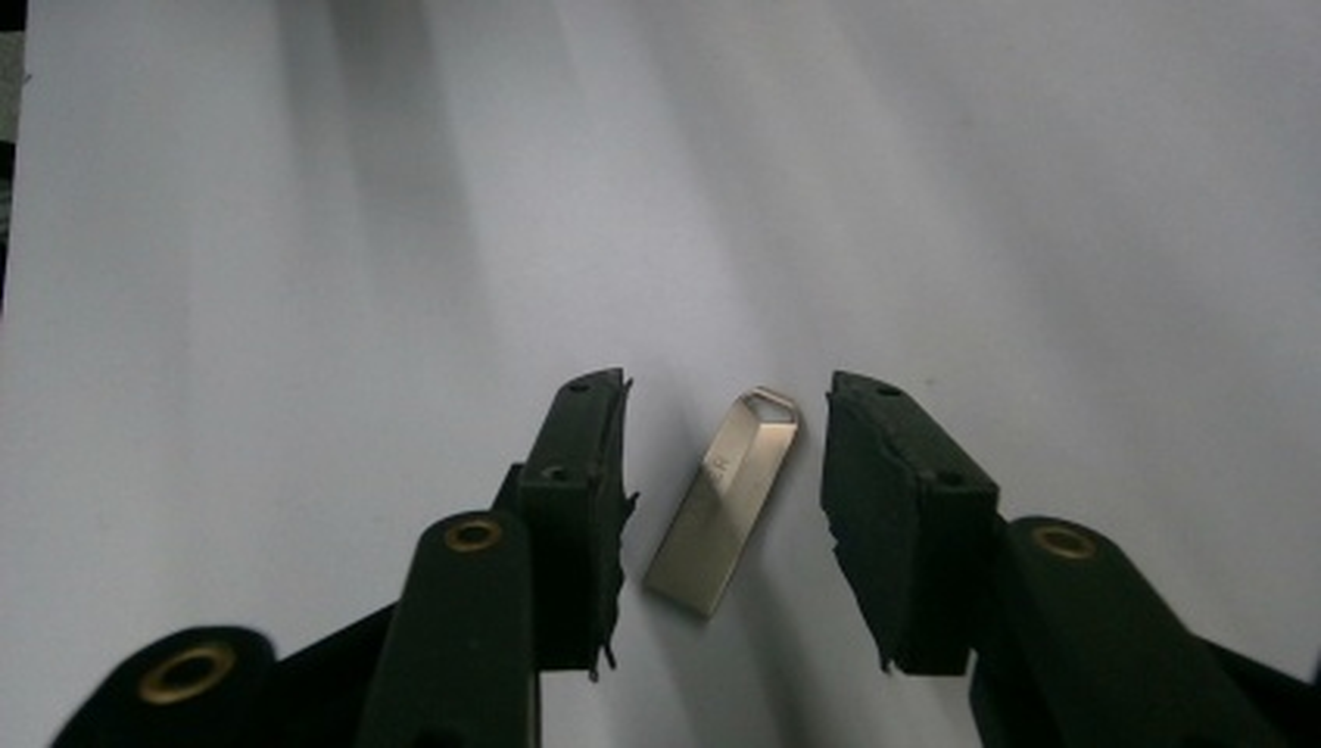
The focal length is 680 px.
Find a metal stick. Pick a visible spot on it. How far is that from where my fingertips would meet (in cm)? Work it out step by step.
Where the fingertips would meet: pixel (713, 413), depth ≈ 11.2 cm
Metal stick: pixel (724, 497), depth ≈ 11.2 cm
Ahead = object depth − fingertip depth = 11.2 − 11.2 = 0.0 cm
Right of the fingertips ≈ 0.2 cm
Down from the fingertips ≈ 1.4 cm
Distance = √(ahead² + right² + down²) = √(0.0² + 0.2² + 1.4²) = 1.4 cm
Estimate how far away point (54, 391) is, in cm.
13.5
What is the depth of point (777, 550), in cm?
11.0
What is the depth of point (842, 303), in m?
0.127
